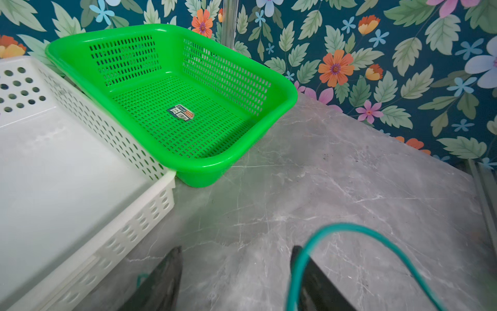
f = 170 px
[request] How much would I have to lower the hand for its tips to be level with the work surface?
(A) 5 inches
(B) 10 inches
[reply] A
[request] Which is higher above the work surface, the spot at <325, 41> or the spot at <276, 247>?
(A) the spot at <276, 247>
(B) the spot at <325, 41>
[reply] B
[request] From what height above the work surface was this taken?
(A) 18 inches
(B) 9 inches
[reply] B
